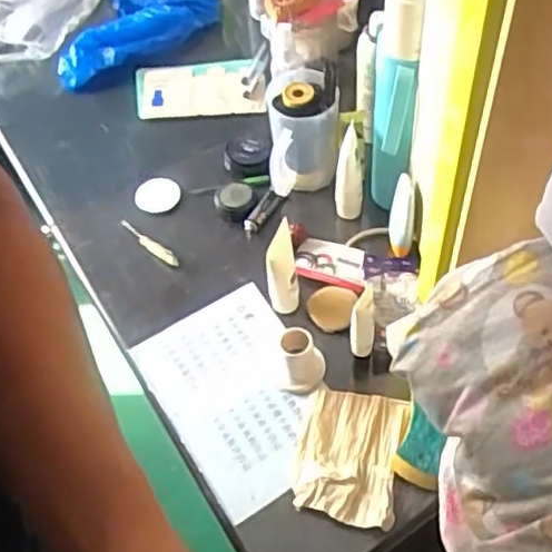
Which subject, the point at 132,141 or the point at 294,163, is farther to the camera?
the point at 132,141

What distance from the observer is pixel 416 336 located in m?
0.438

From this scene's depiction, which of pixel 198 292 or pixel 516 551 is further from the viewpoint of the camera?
pixel 198 292

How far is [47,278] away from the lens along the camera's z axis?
0.401m

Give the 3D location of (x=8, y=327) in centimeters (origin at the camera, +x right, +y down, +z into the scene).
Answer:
(-13.6, 2.7, 39.4)

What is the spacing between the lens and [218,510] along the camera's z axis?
2.140 feet

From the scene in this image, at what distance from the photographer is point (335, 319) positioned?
2.418 ft

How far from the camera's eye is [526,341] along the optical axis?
0.407 meters

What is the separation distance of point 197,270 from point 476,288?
42.2cm

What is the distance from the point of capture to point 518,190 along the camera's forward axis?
55.0 centimetres

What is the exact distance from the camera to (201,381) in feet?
2.387

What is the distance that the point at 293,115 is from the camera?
0.756 m

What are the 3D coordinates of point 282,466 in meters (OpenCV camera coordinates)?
(0.009, 0.176, 0.664)

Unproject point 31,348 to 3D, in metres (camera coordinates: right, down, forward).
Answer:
(-0.125, 0.038, 0.394)

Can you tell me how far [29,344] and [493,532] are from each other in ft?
0.911

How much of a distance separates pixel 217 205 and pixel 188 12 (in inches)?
13.84

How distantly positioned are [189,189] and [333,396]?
31.8cm

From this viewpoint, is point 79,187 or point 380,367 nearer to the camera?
point 380,367

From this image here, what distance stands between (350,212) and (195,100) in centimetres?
28.7

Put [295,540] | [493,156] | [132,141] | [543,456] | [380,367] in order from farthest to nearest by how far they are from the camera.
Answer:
[132,141]
[380,367]
[295,540]
[493,156]
[543,456]

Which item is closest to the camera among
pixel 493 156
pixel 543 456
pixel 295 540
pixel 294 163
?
pixel 543 456

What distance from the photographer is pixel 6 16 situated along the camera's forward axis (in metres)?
1.072

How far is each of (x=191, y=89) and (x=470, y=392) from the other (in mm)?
687
